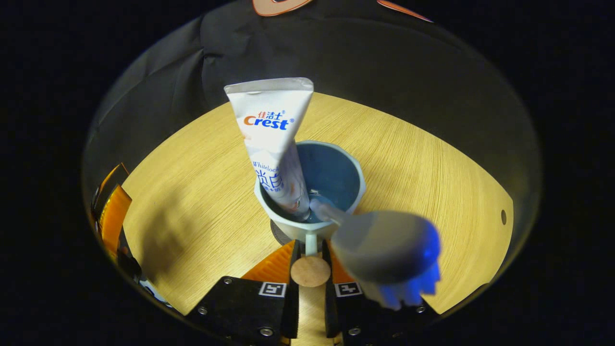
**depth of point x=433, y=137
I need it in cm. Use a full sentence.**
Point x=433, y=137 appears at a camera distance of 33.1 cm.

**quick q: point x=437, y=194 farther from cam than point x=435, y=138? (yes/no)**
No

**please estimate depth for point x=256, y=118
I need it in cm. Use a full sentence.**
In camera coordinates, point x=256, y=118 has a depth of 7.1 cm.

